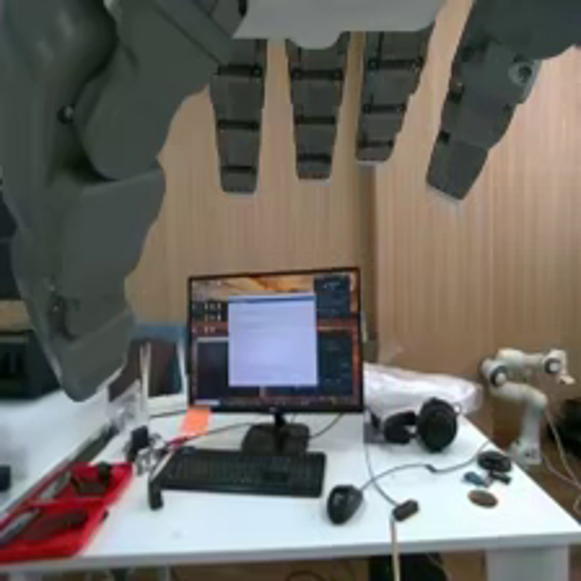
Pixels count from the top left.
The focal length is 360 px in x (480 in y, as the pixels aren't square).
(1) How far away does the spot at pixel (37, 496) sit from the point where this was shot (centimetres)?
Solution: approx. 84.2 cm
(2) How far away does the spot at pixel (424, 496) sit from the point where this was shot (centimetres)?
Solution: approx. 80.1 cm
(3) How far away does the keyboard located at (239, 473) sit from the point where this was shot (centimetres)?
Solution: approx. 90.4 cm
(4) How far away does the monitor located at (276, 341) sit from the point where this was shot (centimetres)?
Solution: approx. 105.9 cm
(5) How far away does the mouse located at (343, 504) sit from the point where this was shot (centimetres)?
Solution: approx. 74.9 cm
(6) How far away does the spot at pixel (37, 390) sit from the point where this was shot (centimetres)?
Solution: approx. 102.6 cm
